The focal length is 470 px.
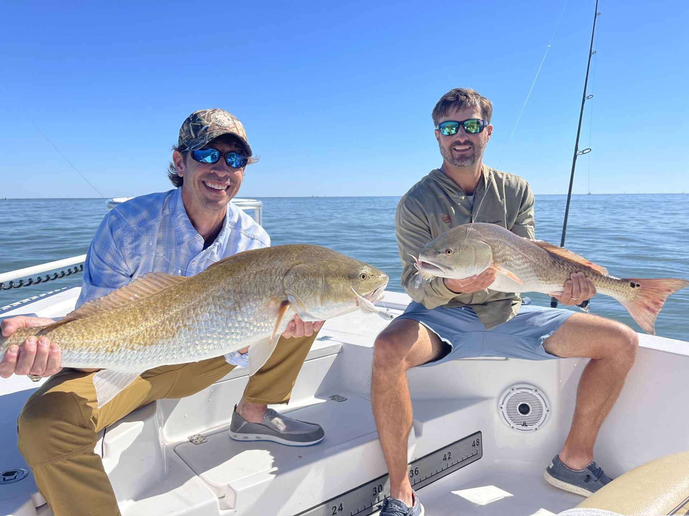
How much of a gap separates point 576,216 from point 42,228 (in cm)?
2531

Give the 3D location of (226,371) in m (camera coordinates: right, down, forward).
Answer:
(-0.70, 0.67, 2.78)

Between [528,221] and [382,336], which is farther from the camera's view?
[528,221]

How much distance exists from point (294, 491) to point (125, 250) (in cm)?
152

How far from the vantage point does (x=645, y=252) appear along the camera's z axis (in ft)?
41.2

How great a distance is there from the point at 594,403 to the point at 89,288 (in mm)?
2903

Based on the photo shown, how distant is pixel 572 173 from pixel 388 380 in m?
2.89

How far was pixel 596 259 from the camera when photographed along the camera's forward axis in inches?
472

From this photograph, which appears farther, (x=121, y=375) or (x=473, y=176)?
(x=473, y=176)

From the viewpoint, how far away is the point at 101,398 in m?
1.86

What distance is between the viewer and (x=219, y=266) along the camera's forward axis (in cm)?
200

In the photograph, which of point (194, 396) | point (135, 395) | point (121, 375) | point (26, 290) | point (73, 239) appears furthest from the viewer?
point (73, 239)

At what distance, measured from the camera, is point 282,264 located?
6.60ft

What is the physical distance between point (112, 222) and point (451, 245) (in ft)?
6.01

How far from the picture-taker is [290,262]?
6.64 feet

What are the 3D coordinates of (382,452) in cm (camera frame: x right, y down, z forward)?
(21, 109, 265)

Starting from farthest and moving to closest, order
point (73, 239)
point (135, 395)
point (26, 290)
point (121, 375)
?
point (73, 239) > point (26, 290) > point (135, 395) > point (121, 375)

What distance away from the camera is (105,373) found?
73.5 inches

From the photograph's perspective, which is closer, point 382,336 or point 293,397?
point 382,336

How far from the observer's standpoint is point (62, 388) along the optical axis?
201 centimetres

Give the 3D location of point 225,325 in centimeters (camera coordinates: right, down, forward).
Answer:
(-48, 27, 191)

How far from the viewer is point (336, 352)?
3.55m

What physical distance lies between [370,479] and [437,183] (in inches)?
76.8
